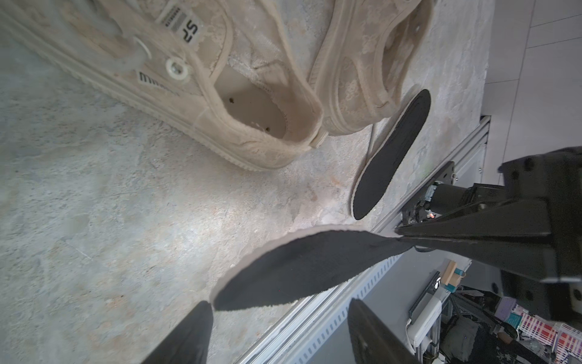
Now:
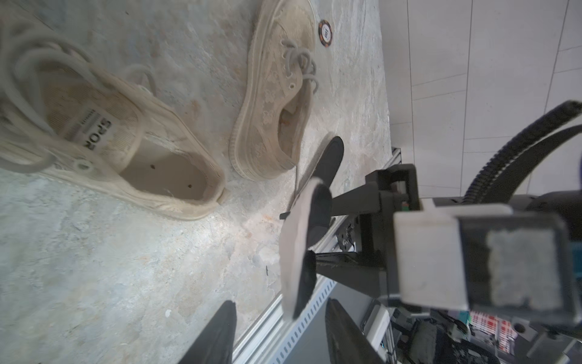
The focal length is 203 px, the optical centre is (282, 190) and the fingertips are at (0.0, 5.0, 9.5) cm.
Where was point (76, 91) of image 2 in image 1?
out of view
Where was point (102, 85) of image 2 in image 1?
out of view
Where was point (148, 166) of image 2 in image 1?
[226, 99]
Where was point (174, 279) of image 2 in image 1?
[240, 235]
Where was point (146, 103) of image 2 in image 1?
[238, 4]
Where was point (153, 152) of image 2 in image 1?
[232, 81]
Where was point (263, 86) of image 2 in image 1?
[364, 2]
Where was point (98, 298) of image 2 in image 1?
[172, 243]
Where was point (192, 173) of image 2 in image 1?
[271, 114]
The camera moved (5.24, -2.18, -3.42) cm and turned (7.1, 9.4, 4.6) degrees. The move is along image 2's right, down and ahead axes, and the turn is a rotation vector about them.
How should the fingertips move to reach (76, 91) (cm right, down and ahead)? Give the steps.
Same point in image 1: out of view, so can't triangulate
Depth ≈ 13.9 cm
Right of the camera ≈ -14.0 cm
Down from the camera ≈ -6.4 cm
From the fingertips = (right, down, depth) − fingertips = (-14.0, -6.4, 13.9) − (0.0, 5.0, 9.5) = (-14.0, -11.4, 4.4) cm
Between the fingers? no
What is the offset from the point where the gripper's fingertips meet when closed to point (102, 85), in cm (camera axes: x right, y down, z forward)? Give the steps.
Same point in image 1: out of view, so can't triangulate
Depth ≈ 12.8 cm
Right of the camera ≈ -11.3 cm
Down from the camera ≈ -6.2 cm
From the fingertips = (right, down, depth) − fingertips = (-11.3, -6.2, 12.8) − (0.0, 5.0, 9.5) = (-11.3, -11.2, 3.3) cm
Between the fingers? no
